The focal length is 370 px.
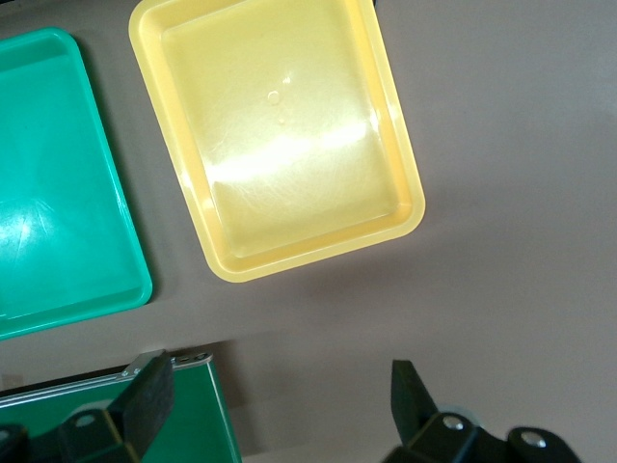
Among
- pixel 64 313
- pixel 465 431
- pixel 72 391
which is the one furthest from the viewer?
pixel 64 313

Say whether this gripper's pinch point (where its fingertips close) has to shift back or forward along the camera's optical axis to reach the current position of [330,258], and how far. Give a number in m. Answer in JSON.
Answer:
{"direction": "forward", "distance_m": 0.303}

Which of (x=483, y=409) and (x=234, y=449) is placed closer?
(x=234, y=449)

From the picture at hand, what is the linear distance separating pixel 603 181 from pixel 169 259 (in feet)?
1.777

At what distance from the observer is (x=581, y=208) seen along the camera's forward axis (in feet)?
1.470

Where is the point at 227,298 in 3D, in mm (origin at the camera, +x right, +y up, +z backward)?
(-108, -84, -480)

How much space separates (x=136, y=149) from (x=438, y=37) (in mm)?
382

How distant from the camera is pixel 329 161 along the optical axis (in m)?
0.449

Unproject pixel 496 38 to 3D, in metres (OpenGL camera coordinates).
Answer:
(0.212, 0.223, -0.423)

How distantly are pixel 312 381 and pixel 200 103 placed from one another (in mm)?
379

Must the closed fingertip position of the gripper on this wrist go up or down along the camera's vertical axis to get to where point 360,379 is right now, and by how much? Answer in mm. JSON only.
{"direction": "down", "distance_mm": 133}

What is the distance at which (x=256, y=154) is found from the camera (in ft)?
1.478

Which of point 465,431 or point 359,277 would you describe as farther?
point 359,277

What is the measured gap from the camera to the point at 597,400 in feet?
1.586

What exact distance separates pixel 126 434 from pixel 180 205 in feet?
1.244

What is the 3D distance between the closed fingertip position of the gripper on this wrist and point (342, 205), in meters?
0.311

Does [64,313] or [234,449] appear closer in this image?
[234,449]

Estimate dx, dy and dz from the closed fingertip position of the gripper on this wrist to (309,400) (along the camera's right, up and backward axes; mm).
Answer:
(9, -164, -333)

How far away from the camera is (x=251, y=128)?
1.464 ft

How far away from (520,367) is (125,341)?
1.705ft

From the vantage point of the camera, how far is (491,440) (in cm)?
10.5

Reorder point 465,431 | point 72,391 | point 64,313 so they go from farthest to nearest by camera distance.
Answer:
point 64,313, point 72,391, point 465,431

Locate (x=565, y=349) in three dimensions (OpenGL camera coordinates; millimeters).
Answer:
(327, -150, -475)

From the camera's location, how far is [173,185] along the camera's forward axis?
46.1 cm

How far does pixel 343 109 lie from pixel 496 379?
0.397m

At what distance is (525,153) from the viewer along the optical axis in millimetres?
441

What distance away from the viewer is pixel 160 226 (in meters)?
0.469
